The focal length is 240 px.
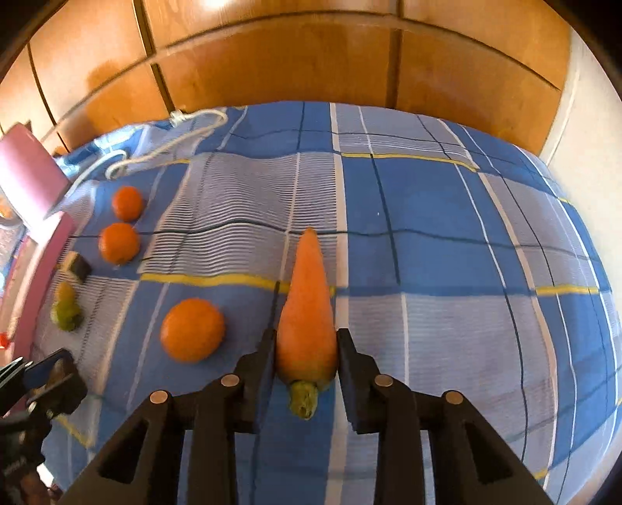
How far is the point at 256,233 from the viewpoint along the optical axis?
0.178m

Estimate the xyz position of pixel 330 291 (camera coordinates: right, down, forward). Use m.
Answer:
(0.015, 0.013, 0.149)

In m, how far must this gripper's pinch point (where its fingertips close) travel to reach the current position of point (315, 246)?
0.057

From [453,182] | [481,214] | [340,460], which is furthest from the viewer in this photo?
[453,182]

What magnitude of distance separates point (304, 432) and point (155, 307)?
0.438 ft

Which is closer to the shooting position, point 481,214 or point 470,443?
point 470,443

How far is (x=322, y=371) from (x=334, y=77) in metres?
0.390

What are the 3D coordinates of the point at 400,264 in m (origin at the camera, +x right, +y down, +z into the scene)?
(0.064, -0.004, 0.154)

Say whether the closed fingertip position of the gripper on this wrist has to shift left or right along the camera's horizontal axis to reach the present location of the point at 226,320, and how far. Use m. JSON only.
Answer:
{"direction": "left", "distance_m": 0.051}

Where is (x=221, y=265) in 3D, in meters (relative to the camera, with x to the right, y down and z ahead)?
(-0.061, -0.004, 0.165)

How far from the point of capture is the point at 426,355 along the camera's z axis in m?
0.121

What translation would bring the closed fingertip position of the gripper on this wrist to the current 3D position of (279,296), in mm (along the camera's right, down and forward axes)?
(-18, -21, 21)

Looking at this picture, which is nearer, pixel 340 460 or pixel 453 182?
pixel 340 460

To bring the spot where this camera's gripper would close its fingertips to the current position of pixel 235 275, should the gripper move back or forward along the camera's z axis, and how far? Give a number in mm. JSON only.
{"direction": "forward", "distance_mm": 31}

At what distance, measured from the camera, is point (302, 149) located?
0.233 meters

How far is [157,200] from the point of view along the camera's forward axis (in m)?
0.217

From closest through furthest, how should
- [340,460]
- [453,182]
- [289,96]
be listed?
1. [340,460]
2. [453,182]
3. [289,96]

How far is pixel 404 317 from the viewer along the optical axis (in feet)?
0.440

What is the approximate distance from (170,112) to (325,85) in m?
0.289

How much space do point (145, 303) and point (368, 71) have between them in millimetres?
412

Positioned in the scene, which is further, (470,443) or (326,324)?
(326,324)

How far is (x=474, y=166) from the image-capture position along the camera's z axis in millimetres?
212

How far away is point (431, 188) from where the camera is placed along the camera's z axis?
0.630 feet

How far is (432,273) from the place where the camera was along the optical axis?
0.148 m

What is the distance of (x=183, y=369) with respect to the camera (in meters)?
0.125

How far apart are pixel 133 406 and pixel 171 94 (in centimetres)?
46.3

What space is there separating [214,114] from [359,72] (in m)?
0.231
